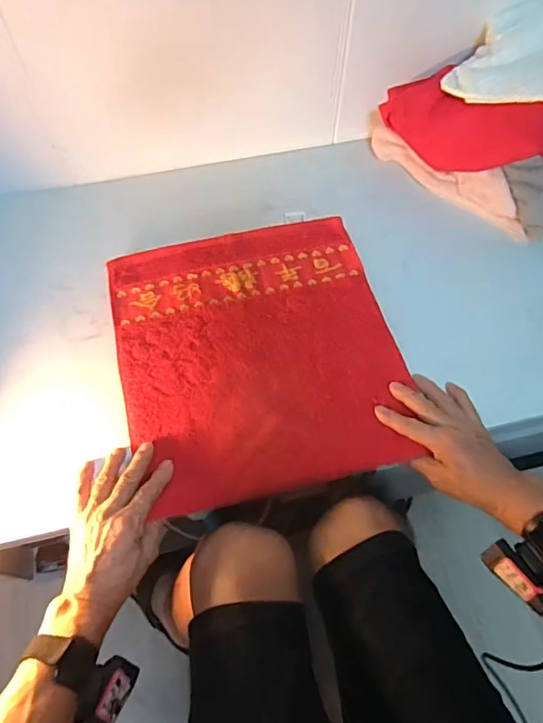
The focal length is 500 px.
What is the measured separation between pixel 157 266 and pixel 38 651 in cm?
44.5

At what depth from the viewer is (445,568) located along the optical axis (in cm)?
91.6

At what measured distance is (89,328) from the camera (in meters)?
0.630

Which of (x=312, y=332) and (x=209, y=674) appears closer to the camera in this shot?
(x=209, y=674)

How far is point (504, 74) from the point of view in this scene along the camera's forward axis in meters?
0.609

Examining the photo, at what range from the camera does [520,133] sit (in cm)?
60.3

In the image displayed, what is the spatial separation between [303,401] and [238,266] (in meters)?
0.211

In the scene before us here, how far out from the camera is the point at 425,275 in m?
0.673

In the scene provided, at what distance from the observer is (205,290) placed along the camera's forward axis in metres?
0.647

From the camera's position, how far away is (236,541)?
19.40 inches

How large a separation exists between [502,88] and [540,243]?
7.88 inches

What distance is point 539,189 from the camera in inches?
25.51

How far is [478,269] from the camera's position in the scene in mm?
659

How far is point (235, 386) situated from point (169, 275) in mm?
187

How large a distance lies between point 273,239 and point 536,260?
13.82 inches

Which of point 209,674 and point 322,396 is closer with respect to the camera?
point 209,674

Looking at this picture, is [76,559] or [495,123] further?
[495,123]

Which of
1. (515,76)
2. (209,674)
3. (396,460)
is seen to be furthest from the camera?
(515,76)

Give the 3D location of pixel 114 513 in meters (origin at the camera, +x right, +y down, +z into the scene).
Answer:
(-0.150, 0.144, 0.476)

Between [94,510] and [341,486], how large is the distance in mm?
400

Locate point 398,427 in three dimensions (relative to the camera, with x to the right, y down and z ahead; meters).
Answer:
(0.140, 0.073, 0.550)

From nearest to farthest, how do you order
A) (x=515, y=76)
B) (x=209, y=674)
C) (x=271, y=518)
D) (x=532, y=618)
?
(x=209, y=674) → (x=515, y=76) → (x=271, y=518) → (x=532, y=618)

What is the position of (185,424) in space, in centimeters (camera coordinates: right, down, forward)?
(-9.6, 7.1, 56.3)
